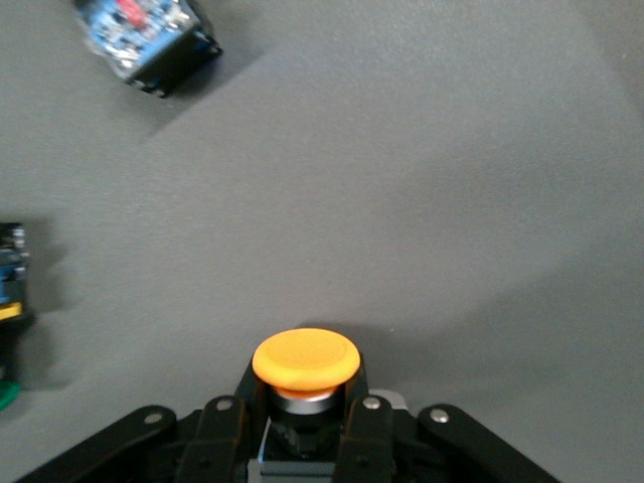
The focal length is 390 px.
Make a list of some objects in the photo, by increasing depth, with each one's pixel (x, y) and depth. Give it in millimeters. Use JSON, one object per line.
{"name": "blue electronic module", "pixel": [152, 45], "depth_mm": 128}
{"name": "blue electronic module", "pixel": [14, 257], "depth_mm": 160}

